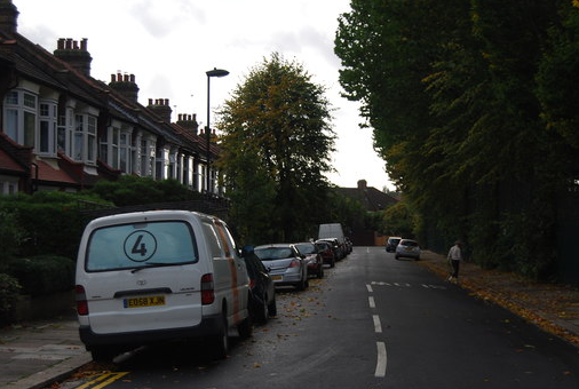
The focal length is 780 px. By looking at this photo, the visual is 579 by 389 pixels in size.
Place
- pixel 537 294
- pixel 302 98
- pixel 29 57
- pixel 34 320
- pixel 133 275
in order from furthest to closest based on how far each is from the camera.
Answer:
pixel 302 98
pixel 29 57
pixel 537 294
pixel 34 320
pixel 133 275

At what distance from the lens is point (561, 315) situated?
17.3 metres

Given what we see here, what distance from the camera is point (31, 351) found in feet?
38.4

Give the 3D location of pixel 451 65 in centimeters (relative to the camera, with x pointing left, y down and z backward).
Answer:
(-425, -338, -2043)

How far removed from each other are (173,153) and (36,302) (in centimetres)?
3281

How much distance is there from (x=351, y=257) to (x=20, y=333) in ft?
160

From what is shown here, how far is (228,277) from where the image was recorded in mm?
11639

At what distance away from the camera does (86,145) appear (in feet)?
109

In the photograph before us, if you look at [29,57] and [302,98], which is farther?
[302,98]

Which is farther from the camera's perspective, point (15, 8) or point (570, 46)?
point (15, 8)

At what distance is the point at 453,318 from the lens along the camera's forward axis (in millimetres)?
16439

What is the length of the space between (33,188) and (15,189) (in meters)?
1.15

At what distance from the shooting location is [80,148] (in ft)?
109

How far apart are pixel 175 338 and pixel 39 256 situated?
8.41 metres

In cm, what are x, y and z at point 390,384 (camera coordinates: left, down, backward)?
(-115, 216, -875)

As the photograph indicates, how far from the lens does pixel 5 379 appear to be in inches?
370

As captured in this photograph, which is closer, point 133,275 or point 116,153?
point 133,275

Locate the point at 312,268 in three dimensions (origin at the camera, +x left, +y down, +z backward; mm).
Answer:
(-963, 3029, -31782)

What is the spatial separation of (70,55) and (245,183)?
12.5 meters

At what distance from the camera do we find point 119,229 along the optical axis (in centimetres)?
1057

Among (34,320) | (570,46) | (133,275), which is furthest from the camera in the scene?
(34,320)

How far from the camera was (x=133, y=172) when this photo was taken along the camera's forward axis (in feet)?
130

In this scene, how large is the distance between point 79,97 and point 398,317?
20176 millimetres
